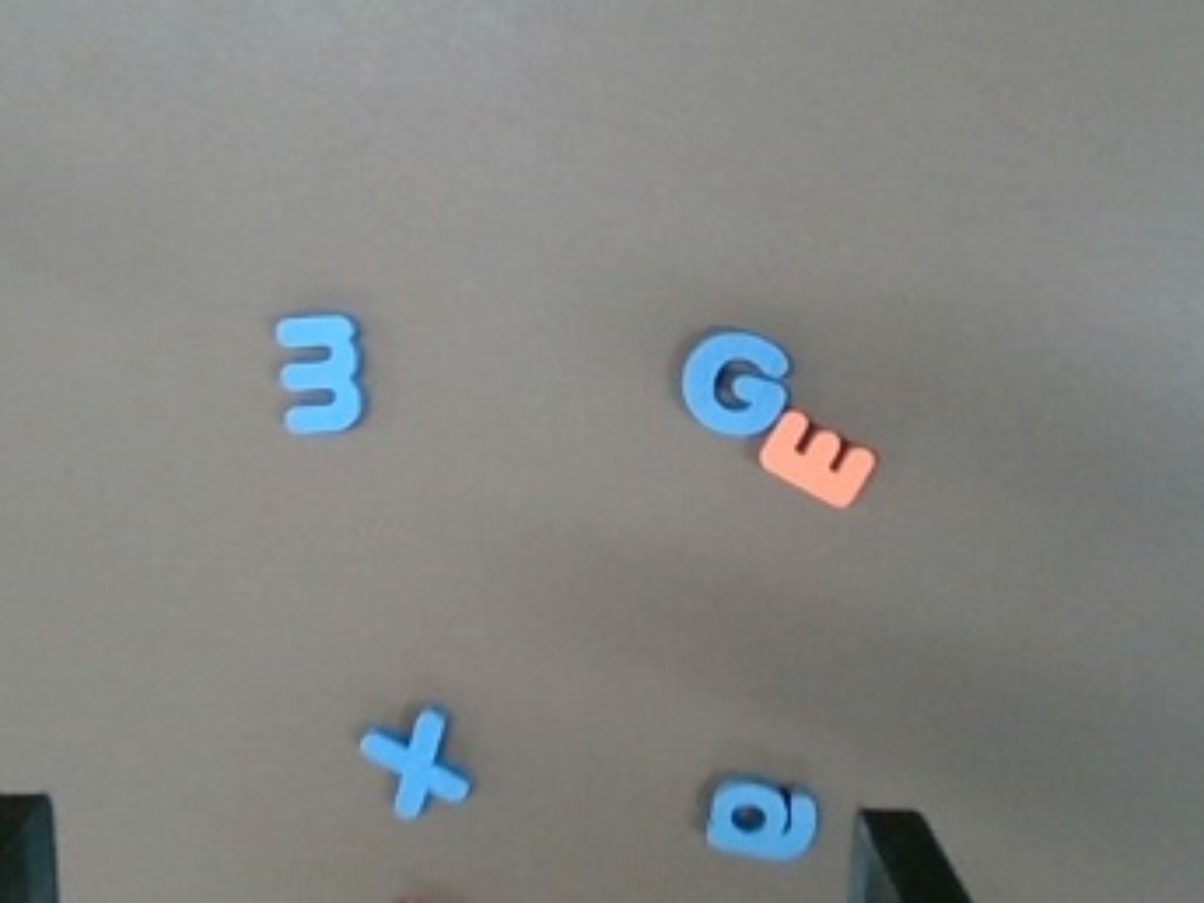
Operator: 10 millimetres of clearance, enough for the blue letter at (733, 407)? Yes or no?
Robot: No.
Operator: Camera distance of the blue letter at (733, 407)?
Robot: 423 millimetres.
